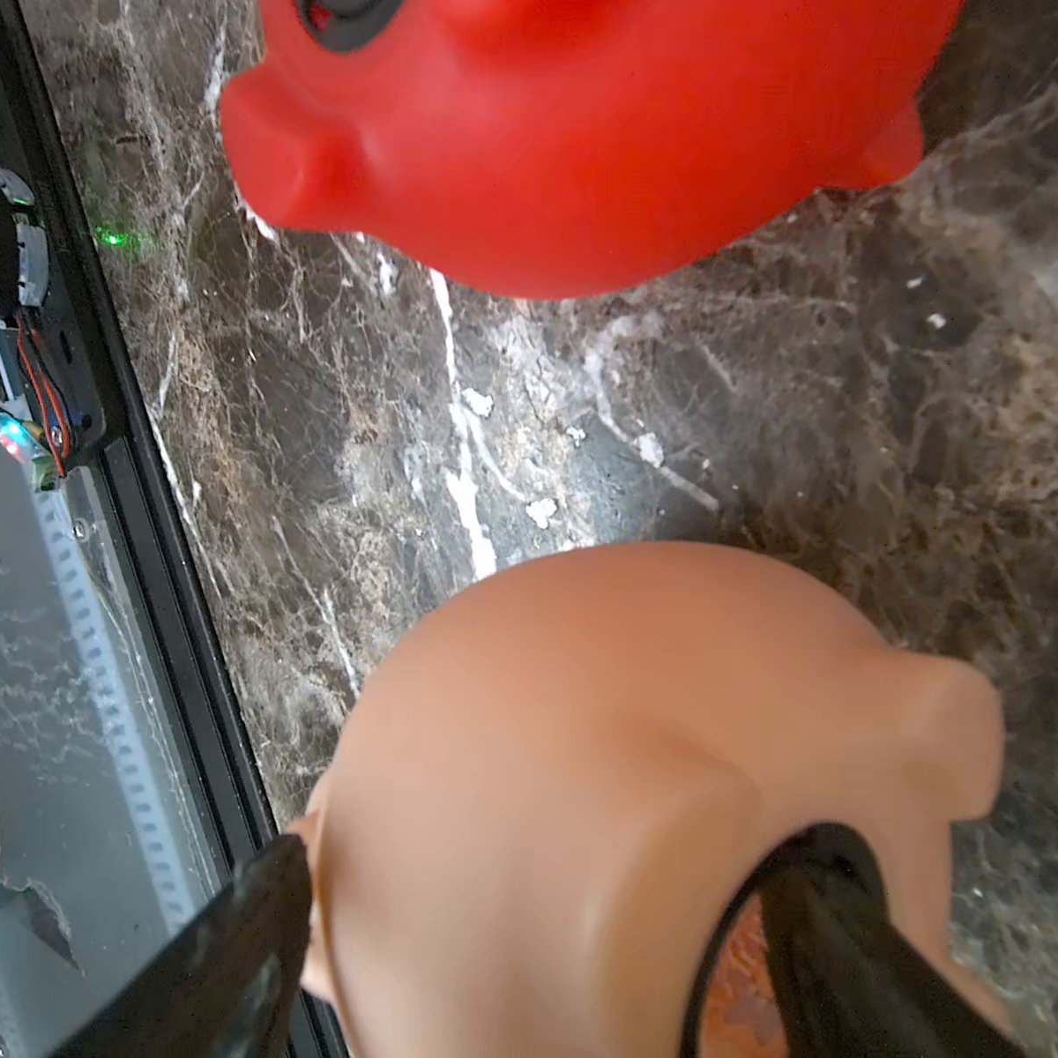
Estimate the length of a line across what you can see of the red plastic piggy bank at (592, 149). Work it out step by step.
Actual size ≈ 13.3 cm
Edge pixels: (227, 149), (921, 149)
Size in the image = 921 - 227 = 694 px
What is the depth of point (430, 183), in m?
0.086
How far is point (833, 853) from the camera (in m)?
0.077
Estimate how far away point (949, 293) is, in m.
0.129
